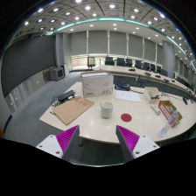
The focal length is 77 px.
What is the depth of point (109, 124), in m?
0.514
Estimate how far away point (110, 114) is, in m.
0.546
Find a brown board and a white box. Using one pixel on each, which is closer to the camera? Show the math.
Brown board: at (72, 109), depth ≈ 63.5 cm
White box: at (97, 84), depth ≈ 74.9 cm
Comparison: 63.5 < 74.9
Answer: brown board
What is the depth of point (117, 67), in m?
2.313
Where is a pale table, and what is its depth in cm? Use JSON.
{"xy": [88, 123], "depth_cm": 52.7}
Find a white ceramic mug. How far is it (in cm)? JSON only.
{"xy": [107, 109], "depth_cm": 51.4}
